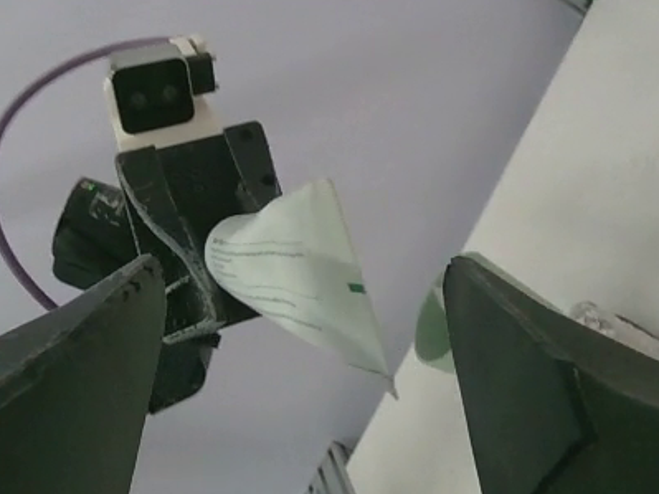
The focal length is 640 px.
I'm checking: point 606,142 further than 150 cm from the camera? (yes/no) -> No
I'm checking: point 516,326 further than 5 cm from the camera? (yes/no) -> Yes
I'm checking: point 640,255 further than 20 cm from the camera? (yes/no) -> Yes
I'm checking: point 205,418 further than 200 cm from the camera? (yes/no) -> No
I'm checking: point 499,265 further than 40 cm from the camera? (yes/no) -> Yes
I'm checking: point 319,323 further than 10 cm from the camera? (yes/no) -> Yes
